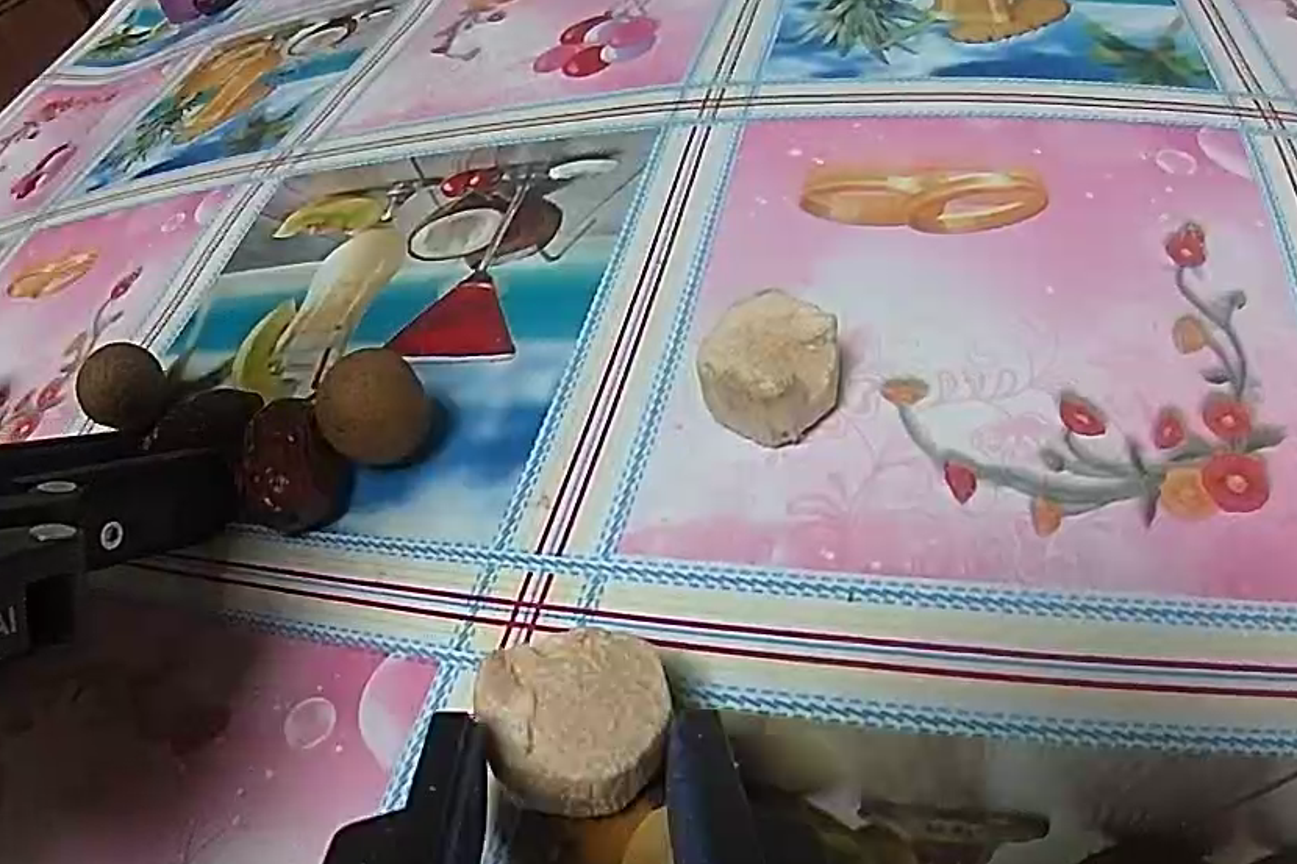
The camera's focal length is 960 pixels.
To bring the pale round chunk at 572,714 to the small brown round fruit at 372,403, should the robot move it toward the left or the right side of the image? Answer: Left
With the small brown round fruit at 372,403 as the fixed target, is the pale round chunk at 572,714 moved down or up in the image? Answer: Up
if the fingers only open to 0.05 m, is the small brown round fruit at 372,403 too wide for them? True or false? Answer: False
